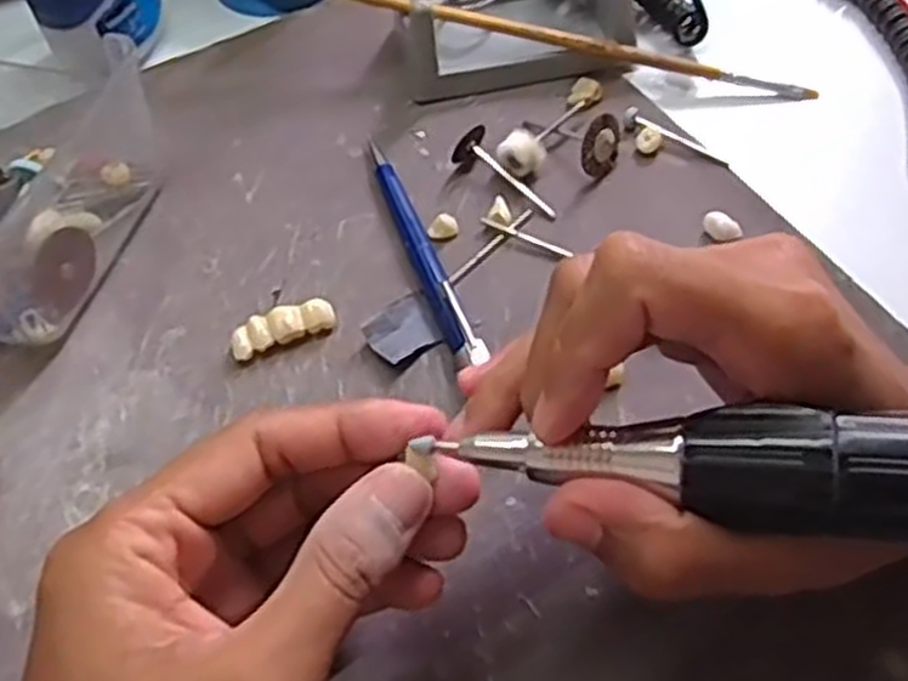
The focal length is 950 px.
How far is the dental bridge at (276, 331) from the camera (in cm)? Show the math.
Edges: (230, 346), (334, 308)
Actual size: about 3.7 cm
Size in pixels = sqrt((334 - 230)^2 + (346 - 308)^2) = 111 px
Distance from the camera = focal length * actual size / size in pixels = 950 * 3.7 / 111 = 31.7 cm
